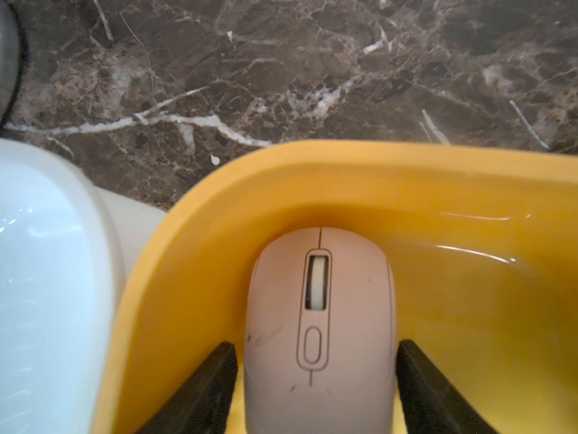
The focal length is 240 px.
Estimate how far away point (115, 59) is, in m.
0.155
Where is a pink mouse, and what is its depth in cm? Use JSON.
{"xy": [319, 323], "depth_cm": 8.1}
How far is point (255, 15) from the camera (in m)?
0.145
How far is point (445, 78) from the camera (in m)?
0.126
